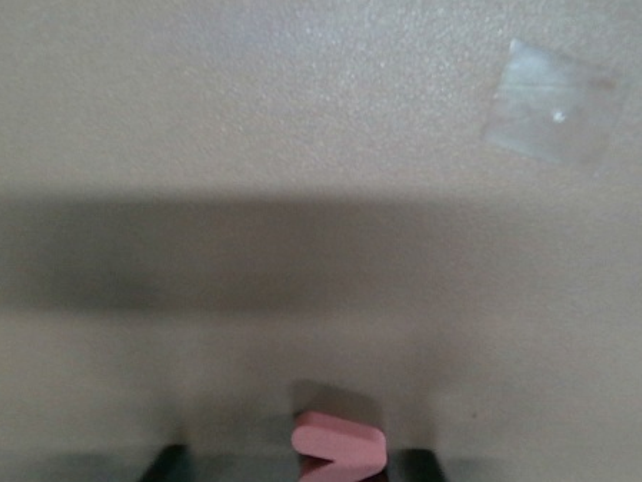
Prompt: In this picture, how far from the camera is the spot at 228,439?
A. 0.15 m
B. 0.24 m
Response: A.

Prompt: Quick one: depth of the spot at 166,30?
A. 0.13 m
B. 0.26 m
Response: A.

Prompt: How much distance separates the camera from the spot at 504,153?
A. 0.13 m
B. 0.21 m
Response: A.

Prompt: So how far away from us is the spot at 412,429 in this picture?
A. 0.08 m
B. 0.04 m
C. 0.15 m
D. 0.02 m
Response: C.

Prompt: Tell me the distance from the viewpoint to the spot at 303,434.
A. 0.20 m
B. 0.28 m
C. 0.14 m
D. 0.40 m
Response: C.

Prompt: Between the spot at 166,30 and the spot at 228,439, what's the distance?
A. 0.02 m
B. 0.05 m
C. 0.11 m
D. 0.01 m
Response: C.

